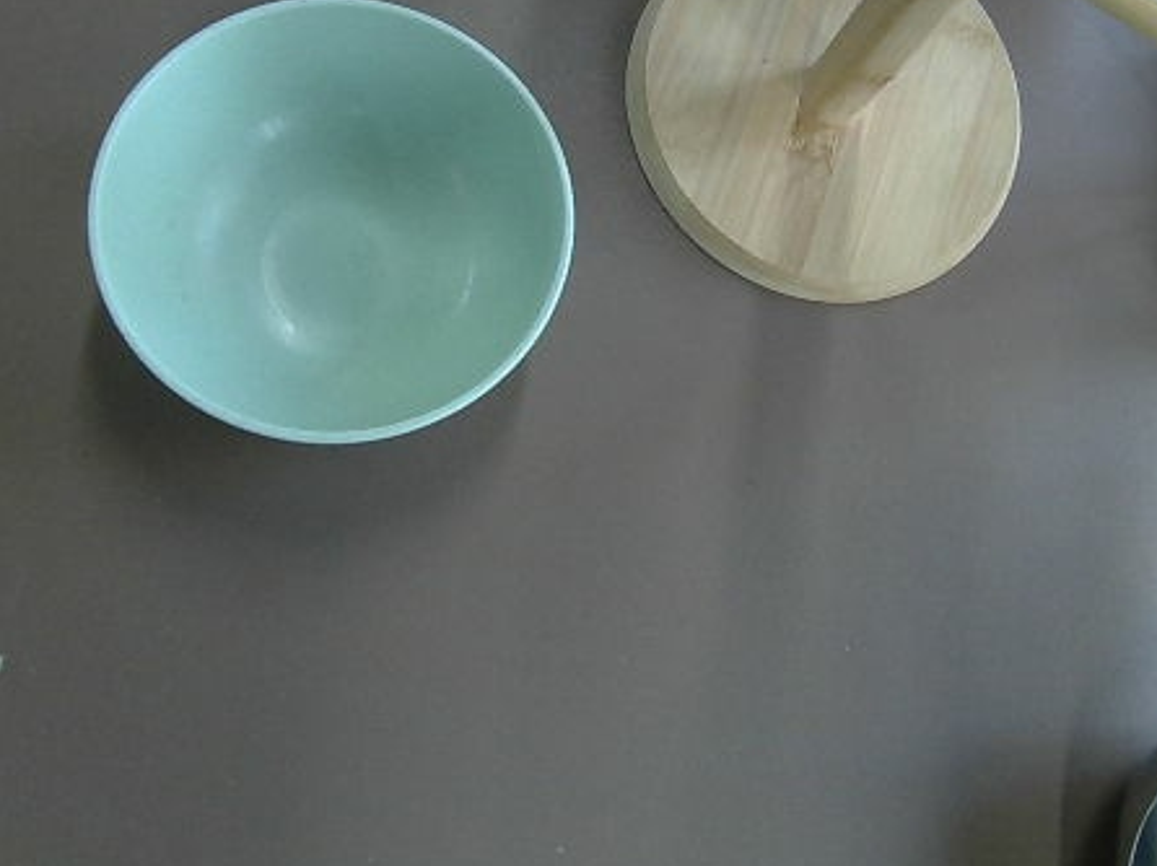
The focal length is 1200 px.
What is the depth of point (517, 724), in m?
0.372
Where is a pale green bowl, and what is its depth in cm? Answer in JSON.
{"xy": [333, 193], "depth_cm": 38.8}
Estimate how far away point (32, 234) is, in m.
0.379
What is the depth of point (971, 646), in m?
0.407
